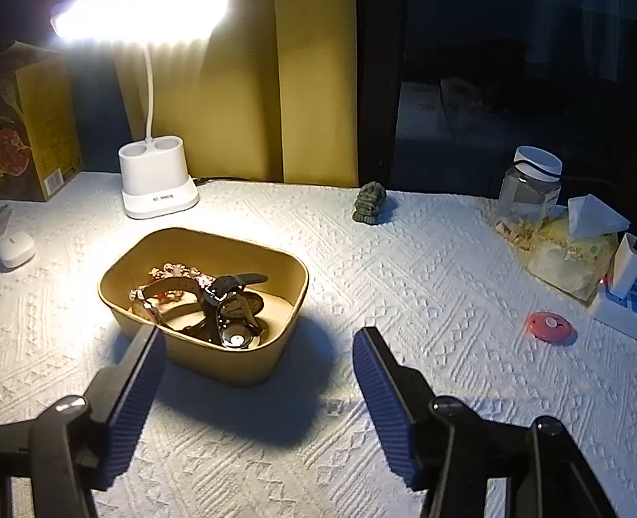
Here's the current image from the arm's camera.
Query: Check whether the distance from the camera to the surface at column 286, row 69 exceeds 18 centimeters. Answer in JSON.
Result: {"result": true}
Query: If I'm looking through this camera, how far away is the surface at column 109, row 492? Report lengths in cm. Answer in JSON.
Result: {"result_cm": 18.9}
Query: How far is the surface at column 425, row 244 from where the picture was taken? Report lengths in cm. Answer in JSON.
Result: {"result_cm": 43.3}
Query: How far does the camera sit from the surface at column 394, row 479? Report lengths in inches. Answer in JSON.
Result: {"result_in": 8.7}
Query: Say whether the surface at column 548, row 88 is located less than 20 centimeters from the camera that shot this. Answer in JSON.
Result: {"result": false}
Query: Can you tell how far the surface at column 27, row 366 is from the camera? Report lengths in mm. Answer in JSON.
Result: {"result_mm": 249}
